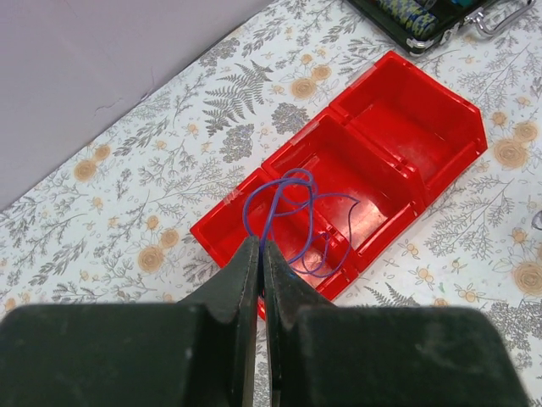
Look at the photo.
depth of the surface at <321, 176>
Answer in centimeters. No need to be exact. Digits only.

49

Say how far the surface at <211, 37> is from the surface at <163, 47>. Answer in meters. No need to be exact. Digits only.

0.09

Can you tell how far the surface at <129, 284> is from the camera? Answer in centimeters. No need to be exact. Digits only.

49

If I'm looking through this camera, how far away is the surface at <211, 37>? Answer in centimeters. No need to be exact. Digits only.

58

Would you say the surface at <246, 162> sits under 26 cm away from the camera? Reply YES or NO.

NO

